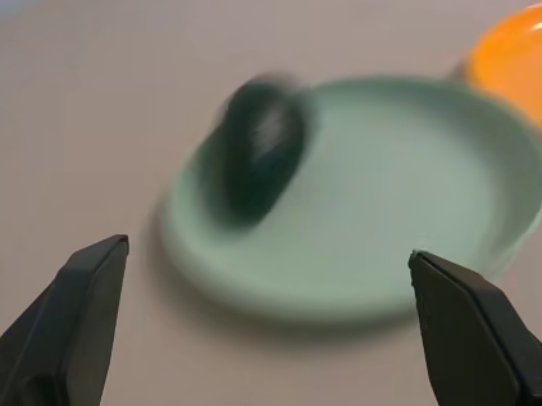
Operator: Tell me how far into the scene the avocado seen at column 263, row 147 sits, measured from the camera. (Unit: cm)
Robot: 27.7 centimetres or so.
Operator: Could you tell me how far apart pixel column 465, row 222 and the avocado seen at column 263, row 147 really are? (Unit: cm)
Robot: About 10.8 centimetres, straight-line.
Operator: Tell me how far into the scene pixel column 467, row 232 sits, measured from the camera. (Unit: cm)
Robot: Close to 24.1 centimetres.
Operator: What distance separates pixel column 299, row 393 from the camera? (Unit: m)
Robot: Roughly 0.202 metres.
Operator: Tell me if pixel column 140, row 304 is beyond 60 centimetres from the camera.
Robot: no
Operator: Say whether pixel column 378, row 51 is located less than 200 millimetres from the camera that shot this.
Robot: no
